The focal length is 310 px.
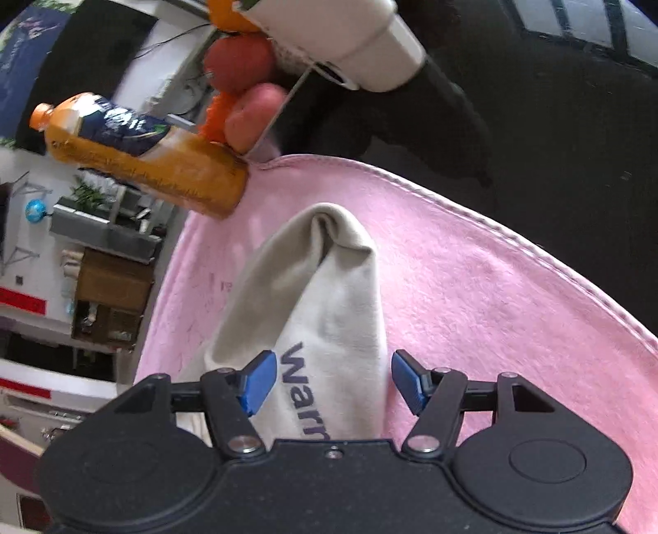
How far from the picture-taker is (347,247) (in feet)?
0.53

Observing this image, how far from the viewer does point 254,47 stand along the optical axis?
24.4cm

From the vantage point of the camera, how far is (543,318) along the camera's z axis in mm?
115

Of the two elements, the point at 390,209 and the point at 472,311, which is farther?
the point at 390,209

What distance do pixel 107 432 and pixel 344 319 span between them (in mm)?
119

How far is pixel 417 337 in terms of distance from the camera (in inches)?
6.24

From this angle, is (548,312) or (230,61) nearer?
(548,312)

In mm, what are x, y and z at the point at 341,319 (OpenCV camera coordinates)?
(3, 18, 153)

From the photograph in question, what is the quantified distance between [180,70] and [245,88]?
1.93 metres

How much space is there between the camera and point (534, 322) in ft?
0.39

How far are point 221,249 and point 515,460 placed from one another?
36.6cm

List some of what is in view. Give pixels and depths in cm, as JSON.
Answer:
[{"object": "garment", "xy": [313, 288], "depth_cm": 16.4}, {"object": "orange bottle", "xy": [144, 160], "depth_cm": 26.6}]

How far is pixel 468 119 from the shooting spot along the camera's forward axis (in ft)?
0.53

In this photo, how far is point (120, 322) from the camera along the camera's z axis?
2064 millimetres

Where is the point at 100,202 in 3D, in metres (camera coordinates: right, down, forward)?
(-1.735, -0.609, 1.708)

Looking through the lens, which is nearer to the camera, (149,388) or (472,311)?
(149,388)

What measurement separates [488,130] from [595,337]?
0.13 m

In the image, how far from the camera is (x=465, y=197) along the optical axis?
15.8cm
